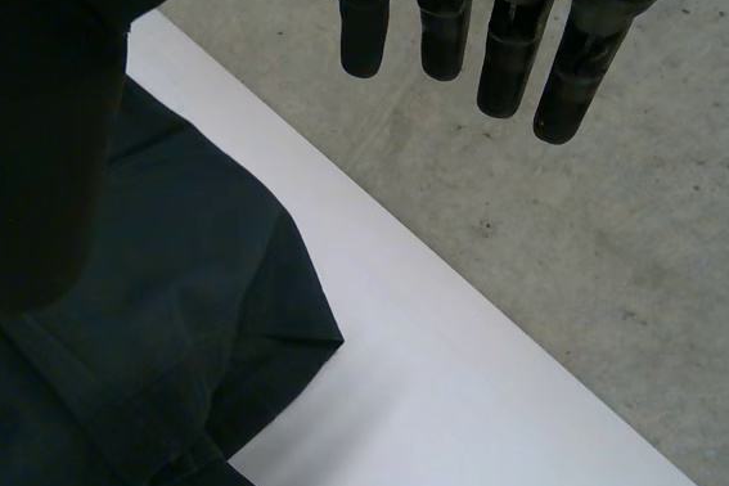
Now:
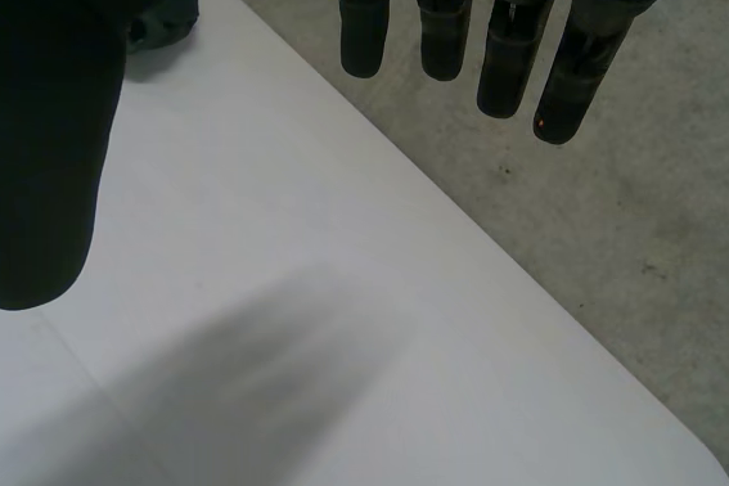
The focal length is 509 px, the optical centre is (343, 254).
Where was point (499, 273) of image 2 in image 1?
[485, 325]
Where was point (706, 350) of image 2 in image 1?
[691, 393]
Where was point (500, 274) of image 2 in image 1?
[486, 326]
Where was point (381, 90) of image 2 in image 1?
[364, 152]
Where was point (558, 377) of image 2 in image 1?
[547, 428]
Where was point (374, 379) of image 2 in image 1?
[364, 445]
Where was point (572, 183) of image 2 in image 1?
[550, 235]
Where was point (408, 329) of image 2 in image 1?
[396, 391]
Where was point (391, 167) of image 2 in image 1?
[376, 226]
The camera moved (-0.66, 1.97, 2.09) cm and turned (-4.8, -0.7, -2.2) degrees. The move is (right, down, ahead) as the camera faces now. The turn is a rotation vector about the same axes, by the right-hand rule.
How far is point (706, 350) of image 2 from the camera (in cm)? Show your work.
Match in image 1: (691, 393)
Lens distortion: small
Without the rotation = (691, 393) rotated by (4.8, 0.7, 2.2) degrees = (688, 362)
Shift in x = 688 − 706 = -18 px
Pixels from centre = 688 − 343 = 345 px
Depth = (focal length × move right − pixels from centre × move ahead) ÷ shift = (509 × (-0.66) − 345 × 2.09) ÷ (-18) = (-335.94 − 721.05) ÷ (-18) = -1056.99 ÷ (-18) = 58.7 cm
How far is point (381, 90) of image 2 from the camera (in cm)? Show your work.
Match in image 1: (364, 152)
Lens distortion: small
Without the rotation = (364, 152) rotated by (4.8, 0.7, 2.2) degrees = (376, 108)
Shift in y = 108 − 90 = 18 px
Pixels from centre = 108 − 254 = -146 px
Depth = (focal length × move down − pixels from centre × move ahead) ÷ shift = (509 × 1.97 − (-146) × 2.09) ÷ 18 = (1002.73 − (-305.14)) ÷ 18 = 1307.87 ÷ 18 = 72.7 cm
